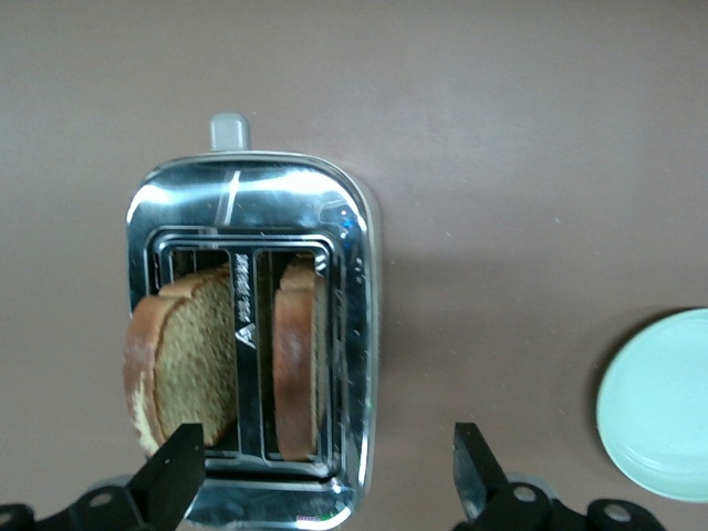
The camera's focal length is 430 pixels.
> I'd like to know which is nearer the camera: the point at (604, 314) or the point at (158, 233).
The point at (158, 233)
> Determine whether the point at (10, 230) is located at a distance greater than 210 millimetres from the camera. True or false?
True
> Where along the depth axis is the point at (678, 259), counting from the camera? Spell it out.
Four hundred twelve millimetres
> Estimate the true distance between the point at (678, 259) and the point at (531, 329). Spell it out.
One hundred fifty-four millimetres
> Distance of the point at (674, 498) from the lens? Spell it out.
Four hundred thirty-one millimetres
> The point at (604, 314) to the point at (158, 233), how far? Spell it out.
Four hundred nine millimetres
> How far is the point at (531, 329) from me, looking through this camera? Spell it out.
Four hundred thirty-four millimetres
